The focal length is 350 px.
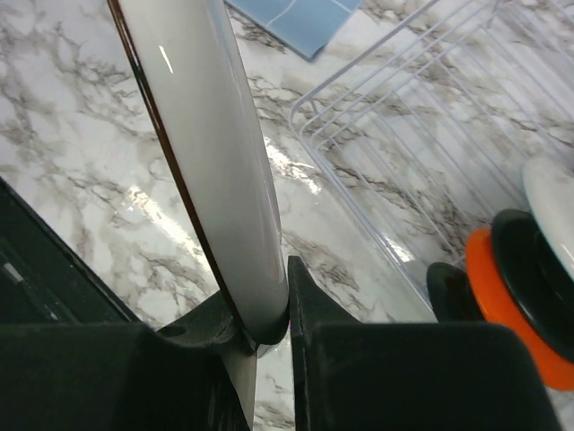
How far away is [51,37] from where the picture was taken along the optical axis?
505 mm

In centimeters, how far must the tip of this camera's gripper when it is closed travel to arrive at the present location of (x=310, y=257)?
27.1

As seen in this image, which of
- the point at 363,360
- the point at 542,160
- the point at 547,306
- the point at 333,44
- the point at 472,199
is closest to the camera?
the point at 363,360

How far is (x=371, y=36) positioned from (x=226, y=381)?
46.0 centimetres

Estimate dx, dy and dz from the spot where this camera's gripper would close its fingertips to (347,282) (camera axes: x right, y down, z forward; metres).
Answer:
(0.073, 0.055, 0.258)

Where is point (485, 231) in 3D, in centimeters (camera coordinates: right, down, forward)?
(18.6, 1.3, 33.2)

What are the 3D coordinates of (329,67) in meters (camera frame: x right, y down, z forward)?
(0.050, -0.186, 0.437)

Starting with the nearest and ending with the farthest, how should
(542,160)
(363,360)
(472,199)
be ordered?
(363,360), (542,160), (472,199)

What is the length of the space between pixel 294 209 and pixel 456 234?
18.7 cm

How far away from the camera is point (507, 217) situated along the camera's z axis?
33.2 cm

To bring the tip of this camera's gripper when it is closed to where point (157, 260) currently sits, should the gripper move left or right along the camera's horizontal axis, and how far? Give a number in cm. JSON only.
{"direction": "left", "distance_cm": 16.2}

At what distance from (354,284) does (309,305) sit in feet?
1.072

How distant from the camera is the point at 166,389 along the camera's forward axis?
1.79 inches

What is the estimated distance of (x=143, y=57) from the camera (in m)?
0.057

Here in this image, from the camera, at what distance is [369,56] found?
430mm

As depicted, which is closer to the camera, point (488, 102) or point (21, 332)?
point (21, 332)

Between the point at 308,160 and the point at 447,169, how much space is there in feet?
0.529

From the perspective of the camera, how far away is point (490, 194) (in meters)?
0.393

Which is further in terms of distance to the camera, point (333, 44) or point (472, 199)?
point (333, 44)

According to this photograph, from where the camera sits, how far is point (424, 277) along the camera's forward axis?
395 mm

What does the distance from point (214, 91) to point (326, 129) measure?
381 millimetres

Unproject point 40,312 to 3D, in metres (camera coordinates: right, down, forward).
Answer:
(-0.329, 0.125, 0.460)

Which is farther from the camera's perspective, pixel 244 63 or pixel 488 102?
pixel 244 63

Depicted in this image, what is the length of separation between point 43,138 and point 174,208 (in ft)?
0.745

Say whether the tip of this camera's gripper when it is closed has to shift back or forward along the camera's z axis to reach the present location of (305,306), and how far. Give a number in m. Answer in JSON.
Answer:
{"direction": "back", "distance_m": 0.059}

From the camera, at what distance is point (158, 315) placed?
438 mm

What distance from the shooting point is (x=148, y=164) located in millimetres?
461
